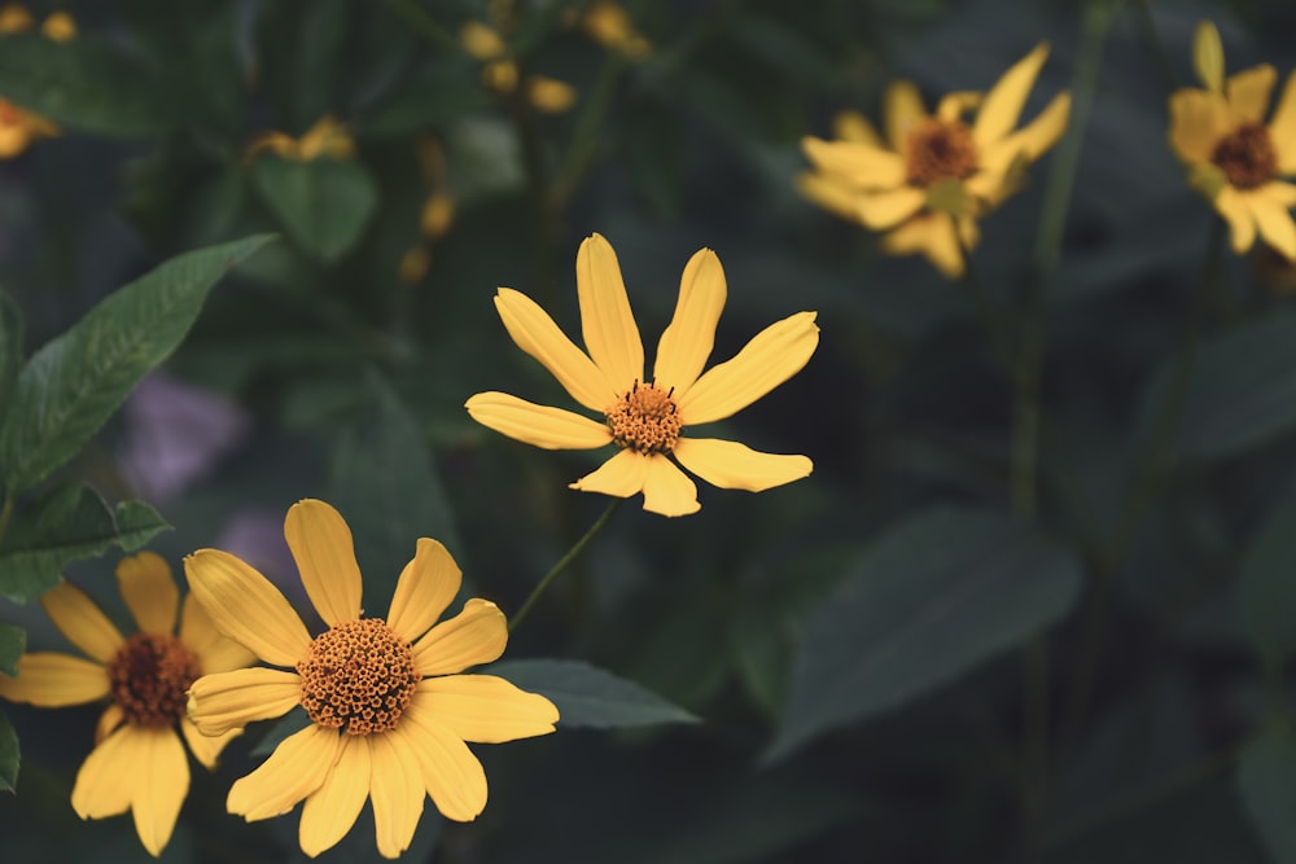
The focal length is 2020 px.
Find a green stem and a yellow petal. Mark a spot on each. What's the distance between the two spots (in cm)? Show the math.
Green stem: at (564, 562), depth ≈ 29.6 cm
Yellow petal: at (608, 314), depth ≈ 32.8 cm
Offset across the image ≈ 3.9 cm
Depth offset = 32.8 - 29.6 = 3.2 cm
Distance = √(offset across the image² + depth offset²) = √(3.9² + 3.2²) = 5.0 cm
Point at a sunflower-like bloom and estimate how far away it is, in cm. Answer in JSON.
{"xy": [643, 398], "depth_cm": 32.7}
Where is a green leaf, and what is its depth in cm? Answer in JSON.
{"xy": [923, 615], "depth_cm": 40.9}
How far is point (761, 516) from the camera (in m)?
0.469
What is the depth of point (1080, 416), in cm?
53.2
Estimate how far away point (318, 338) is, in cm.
45.9
